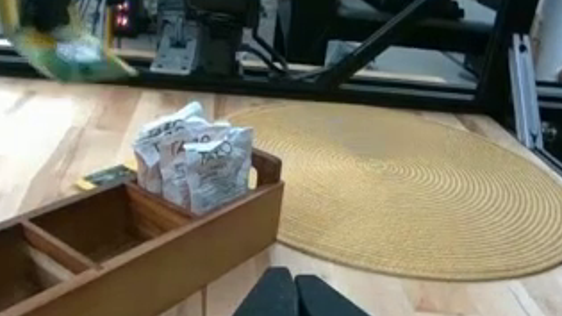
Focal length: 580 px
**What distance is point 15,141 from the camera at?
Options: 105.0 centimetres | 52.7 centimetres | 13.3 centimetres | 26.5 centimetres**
52.7 centimetres

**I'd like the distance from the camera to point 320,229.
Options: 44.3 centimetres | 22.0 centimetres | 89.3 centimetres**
44.3 centimetres

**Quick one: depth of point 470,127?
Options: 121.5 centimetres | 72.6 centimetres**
72.6 centimetres

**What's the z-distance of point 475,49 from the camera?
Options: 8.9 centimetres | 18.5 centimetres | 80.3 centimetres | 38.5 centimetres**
80.3 centimetres

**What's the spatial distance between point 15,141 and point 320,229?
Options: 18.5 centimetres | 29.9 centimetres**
29.9 centimetres

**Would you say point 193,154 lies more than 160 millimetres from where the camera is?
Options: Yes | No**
Yes

